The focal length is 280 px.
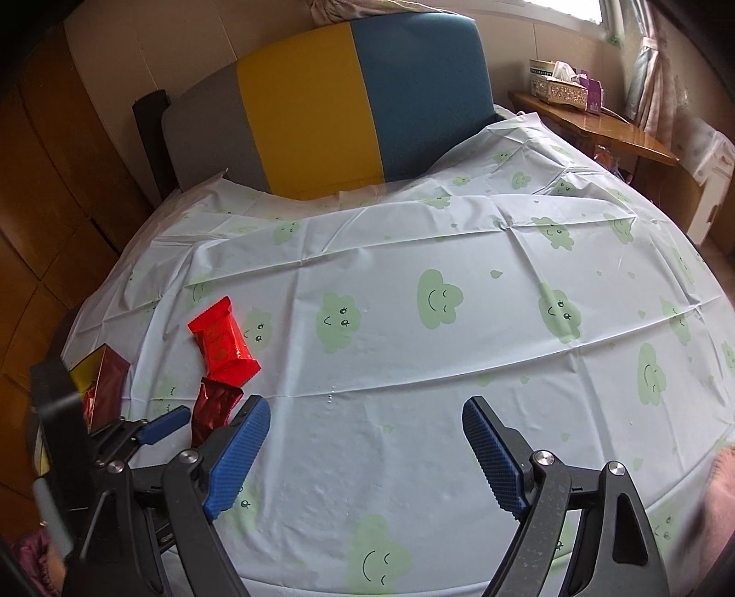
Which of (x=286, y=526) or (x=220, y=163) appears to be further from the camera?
(x=220, y=163)

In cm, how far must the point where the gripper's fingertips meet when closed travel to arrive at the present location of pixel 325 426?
10.0

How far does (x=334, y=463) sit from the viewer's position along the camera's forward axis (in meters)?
0.192

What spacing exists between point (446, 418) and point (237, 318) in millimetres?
240

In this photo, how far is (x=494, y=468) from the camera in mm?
76

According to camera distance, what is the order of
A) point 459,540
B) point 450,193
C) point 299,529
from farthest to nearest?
point 450,193, point 299,529, point 459,540

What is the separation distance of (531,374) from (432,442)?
0.318 feet

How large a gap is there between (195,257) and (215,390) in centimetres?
26.5

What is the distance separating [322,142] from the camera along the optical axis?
0.713 meters

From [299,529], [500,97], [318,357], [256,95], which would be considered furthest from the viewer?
[500,97]

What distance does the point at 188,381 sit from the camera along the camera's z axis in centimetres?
25.9

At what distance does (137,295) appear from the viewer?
0.399 m

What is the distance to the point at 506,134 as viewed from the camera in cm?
53.5

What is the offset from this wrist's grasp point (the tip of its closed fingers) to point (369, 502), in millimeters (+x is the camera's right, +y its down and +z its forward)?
(2, 91, 40)

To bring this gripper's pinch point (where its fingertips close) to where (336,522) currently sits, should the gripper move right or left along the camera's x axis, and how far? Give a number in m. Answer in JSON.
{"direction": "left", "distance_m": 0.022}

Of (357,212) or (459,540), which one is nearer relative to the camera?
(459,540)

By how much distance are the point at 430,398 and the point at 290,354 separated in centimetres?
13.2

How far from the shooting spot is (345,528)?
0.525ft

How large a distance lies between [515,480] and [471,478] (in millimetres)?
125

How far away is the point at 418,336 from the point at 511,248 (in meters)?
0.153

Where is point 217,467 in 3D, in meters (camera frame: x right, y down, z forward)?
(-0.043, 0.043, 0.066)

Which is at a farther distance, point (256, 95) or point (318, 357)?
point (256, 95)

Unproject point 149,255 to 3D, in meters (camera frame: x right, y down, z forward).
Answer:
(-0.445, -0.136, 0.445)

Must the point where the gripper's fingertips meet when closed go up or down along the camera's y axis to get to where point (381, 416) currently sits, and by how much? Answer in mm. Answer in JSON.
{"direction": "down", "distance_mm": 37}

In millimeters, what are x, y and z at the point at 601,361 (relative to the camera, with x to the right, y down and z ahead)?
(209, 36, 184)

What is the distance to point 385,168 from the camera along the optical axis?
29.97 inches

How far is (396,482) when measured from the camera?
0.175 m
